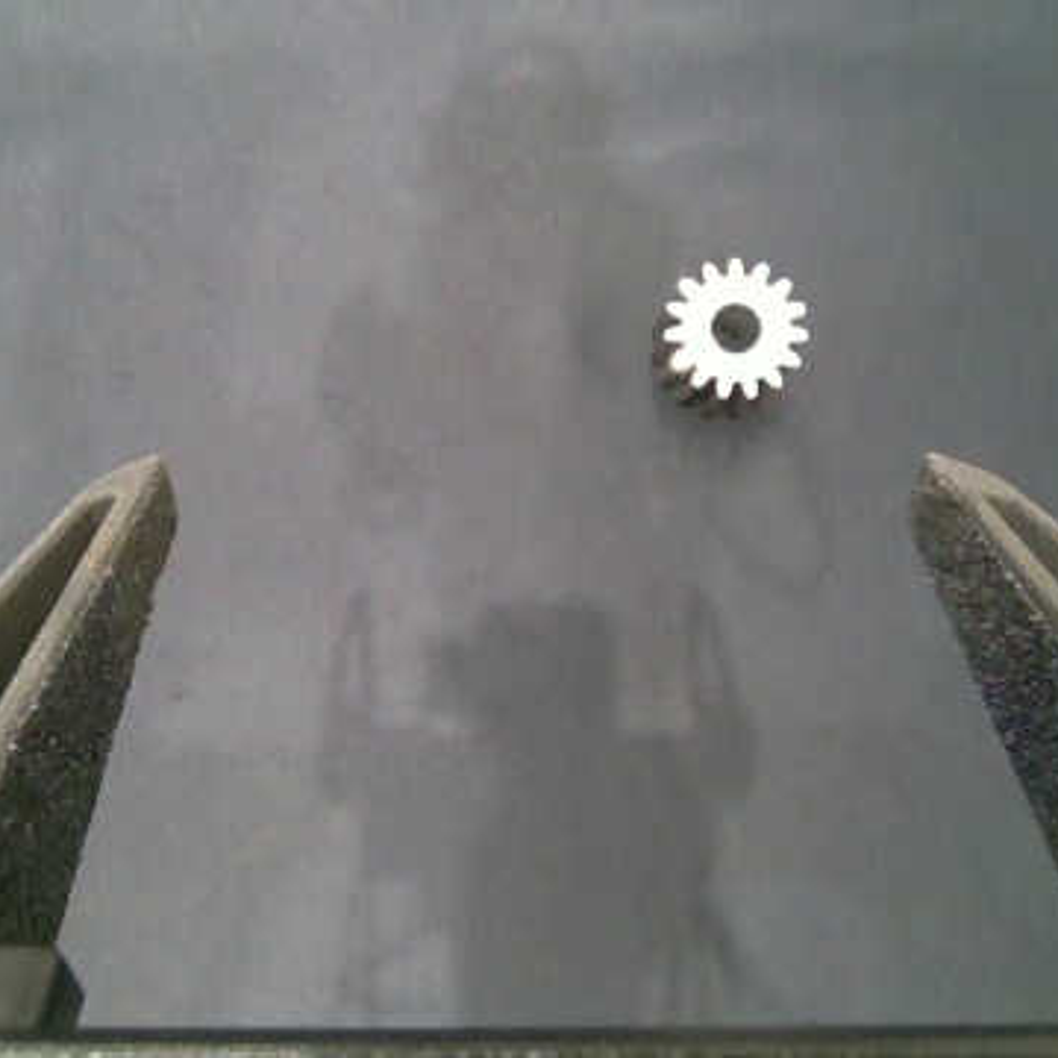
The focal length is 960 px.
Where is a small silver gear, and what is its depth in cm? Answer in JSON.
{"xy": [730, 336], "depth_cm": 29.0}
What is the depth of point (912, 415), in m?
0.299
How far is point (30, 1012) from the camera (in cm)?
6.1
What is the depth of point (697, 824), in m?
0.294
